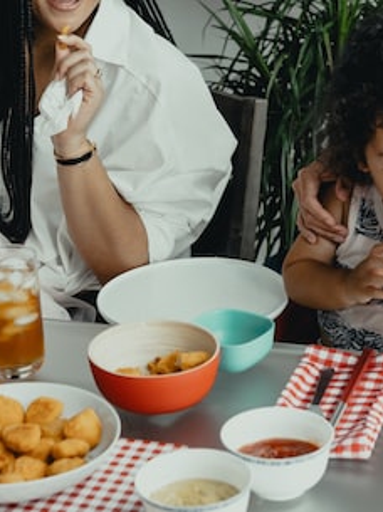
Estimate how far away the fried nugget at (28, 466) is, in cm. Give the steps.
Edges: (13, 468), (47, 468)
Actual size ≈ 3.4 cm
Apparent size = 47 - 13 = 34 px
Focal length ≈ 1110 px
Distance = focal length × actual size / apparent size = 1110 × 3.4 / 34 = 111.0 cm
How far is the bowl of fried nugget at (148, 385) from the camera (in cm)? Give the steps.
Edges: (88, 364), (219, 364)
Actual size ≈ 15.6 cm
Apparent size = 219 - 88 = 131 px
Distance = focal length × actual size / apparent size = 1110 × 15.6 / 131 = 132.2 cm
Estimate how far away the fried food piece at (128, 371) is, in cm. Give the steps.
Edges: (115, 371), (144, 371)
Actual size ≈ 3.5 cm
Apparent size = 144 - 115 = 29 px
Distance = focal length × actual size / apparent size = 1110 × 3.5 / 29 = 134.0 cm
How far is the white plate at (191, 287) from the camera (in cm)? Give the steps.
Edges: (97, 294), (284, 288)
Actual size ≈ 29.2 cm
Apparent size = √((284 - 97)² + (294 - 288)²) = 187 px
Distance = focal length × actual size / apparent size = 1110 × 29.2 / 187 = 173.3 cm
